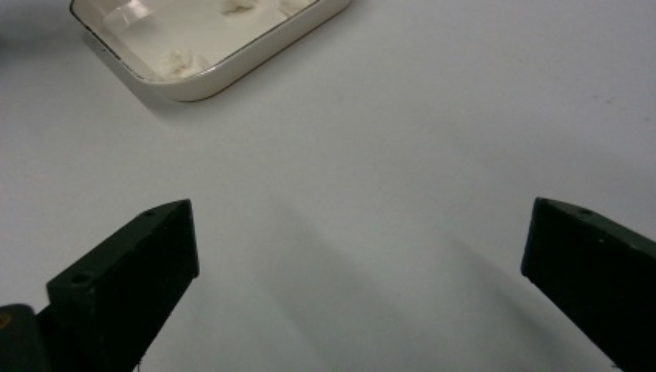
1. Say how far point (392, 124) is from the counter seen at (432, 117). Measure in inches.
Looks like 0.7 inches.
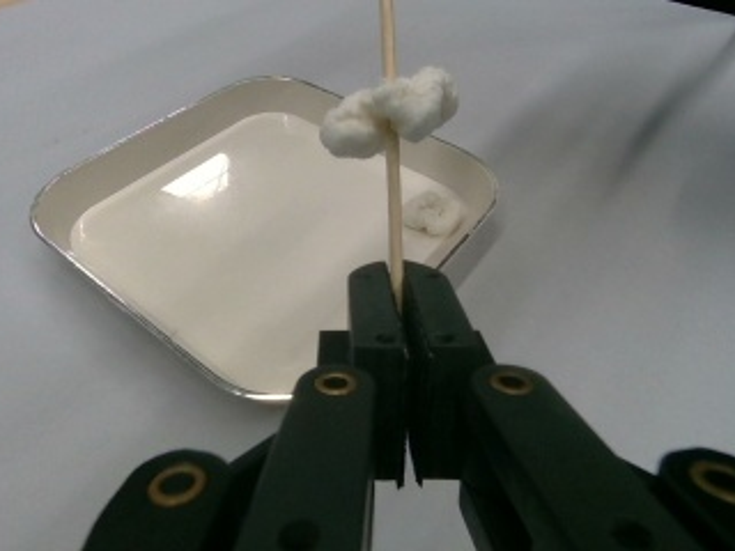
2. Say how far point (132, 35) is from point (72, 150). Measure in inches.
Looks like 5.2 inches.
